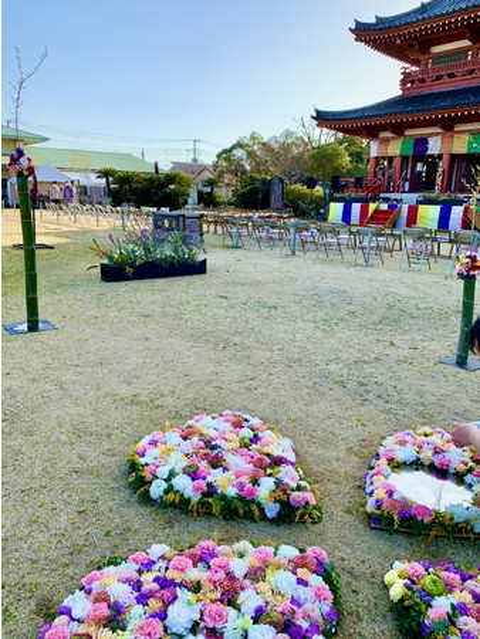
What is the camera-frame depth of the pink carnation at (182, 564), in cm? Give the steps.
Opposite edges: (168, 565), (193, 565)
Real span across the view ~ 9.4 cm
Span in pixels = 193 - 168 = 25 px
Focal length ~ 480 px
Depth = focal length * real span / span in pixels = 480 * 9.4 / 25 = 180.5 cm
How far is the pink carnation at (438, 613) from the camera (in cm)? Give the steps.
Opposite edges: (427, 613), (447, 613)
Real span across the view ~ 7.1 cm
Span in pixels = 447 - 427 = 20 px
Depth = focal length * real span / span in pixels = 480 * 7.1 / 20 = 170.4 cm
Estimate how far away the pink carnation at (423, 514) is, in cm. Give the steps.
Opposite edges: (412, 512), (432, 512)
Real span across the view ~ 9.6 cm
Span in pixels = 432 - 412 = 20 px
Depth = focal length * real span / span in pixels = 480 * 9.6 / 20 = 230.4 cm
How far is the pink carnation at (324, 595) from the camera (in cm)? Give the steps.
Opposite edges: (313, 595), (333, 595)
Real span across the view ~ 7.0 cm
Span in pixels = 333 - 313 = 20 px
Depth = focal length * real span / span in pixels = 480 * 7.0 / 20 = 168.0 cm
